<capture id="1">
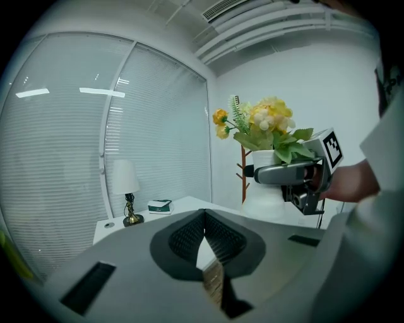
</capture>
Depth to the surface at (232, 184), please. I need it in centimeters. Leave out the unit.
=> 121.8
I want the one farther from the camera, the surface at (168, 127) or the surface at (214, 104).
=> surface at (214, 104)
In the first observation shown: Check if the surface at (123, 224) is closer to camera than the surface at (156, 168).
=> yes
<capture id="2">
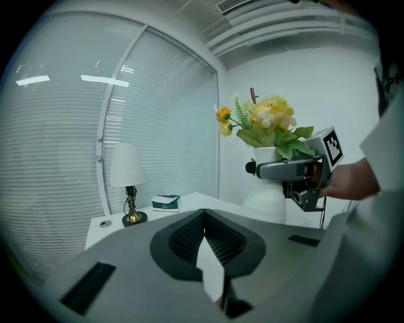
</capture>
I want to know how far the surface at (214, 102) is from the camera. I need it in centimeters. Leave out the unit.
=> 105.4
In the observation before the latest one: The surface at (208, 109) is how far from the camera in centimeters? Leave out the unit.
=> 119.5
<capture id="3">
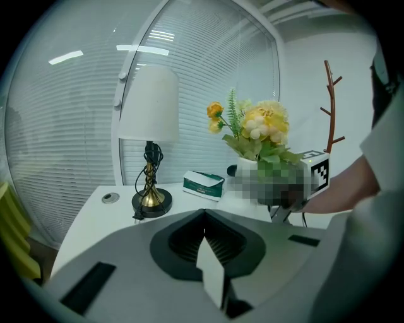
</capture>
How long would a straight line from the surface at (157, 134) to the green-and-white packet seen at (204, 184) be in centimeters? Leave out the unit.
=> 23.4
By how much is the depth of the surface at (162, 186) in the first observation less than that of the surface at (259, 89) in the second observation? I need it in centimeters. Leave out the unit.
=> 22.9
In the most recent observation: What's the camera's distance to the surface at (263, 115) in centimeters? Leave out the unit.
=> 14.1
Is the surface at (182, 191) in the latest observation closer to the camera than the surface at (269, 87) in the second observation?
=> yes
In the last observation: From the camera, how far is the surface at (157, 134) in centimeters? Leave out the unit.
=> 16.6
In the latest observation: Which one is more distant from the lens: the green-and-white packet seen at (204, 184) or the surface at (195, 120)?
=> surface at (195, 120)
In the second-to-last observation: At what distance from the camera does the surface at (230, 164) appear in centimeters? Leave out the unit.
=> 122.5
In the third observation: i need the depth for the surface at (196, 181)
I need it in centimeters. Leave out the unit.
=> 34.6
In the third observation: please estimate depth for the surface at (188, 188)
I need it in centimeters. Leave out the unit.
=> 36.2
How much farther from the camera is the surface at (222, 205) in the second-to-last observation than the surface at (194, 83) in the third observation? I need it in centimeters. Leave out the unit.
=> 22.7
